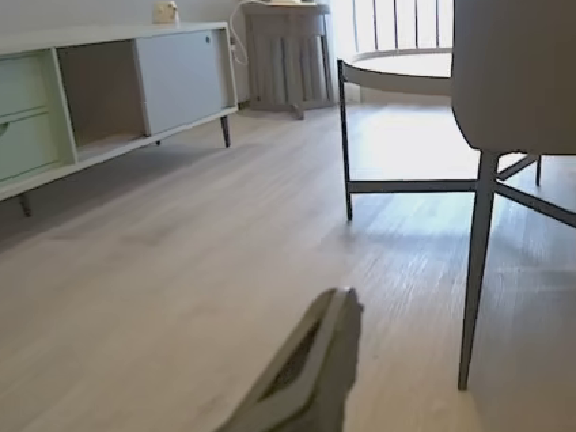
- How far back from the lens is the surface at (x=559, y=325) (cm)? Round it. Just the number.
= 121
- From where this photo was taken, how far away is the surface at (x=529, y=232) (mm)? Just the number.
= 1684
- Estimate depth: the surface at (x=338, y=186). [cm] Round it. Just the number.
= 228
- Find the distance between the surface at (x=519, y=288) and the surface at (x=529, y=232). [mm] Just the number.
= 347
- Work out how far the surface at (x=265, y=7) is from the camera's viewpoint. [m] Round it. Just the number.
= 3.48
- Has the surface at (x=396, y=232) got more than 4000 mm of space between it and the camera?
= No
